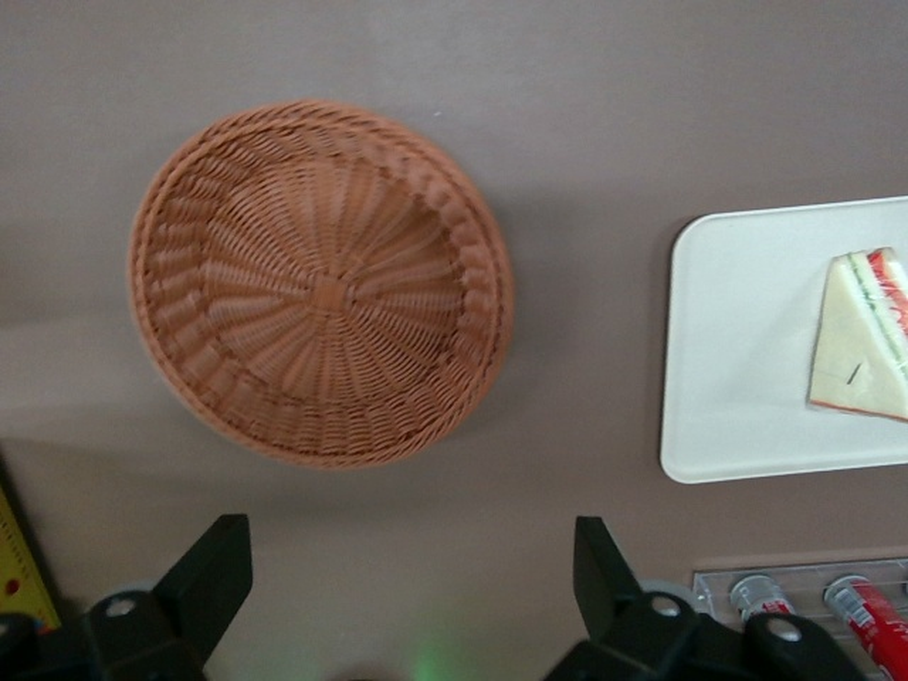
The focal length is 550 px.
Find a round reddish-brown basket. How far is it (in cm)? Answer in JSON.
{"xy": [319, 284], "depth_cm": 46.2}
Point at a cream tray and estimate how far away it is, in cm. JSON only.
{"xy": [738, 356], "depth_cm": 50.5}
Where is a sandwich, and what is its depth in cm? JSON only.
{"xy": [866, 334], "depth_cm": 49.2}
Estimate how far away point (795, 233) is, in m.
0.463
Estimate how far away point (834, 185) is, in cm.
45.0
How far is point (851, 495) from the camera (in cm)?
57.0
